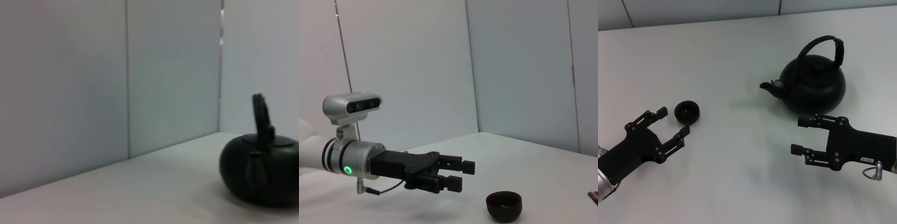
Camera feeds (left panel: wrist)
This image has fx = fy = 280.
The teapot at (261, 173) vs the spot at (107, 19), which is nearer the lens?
teapot at (261, 173)
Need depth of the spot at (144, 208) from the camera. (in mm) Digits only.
400
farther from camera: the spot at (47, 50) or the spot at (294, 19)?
spot at (294, 19)
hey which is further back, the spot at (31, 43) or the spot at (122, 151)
spot at (122, 151)
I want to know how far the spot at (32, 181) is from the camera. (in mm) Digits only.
476
